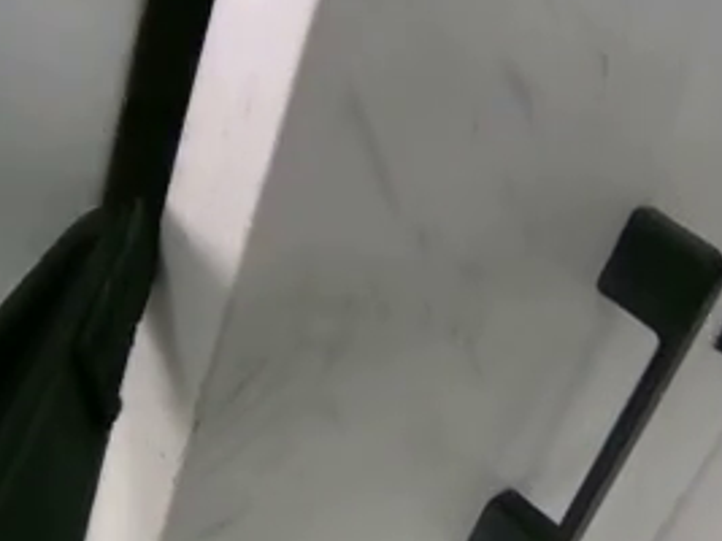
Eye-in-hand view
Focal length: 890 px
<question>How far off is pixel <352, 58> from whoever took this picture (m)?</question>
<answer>0.108</answer>
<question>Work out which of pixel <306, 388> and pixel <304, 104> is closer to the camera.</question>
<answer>pixel <304, 104></answer>
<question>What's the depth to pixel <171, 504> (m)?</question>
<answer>0.126</answer>
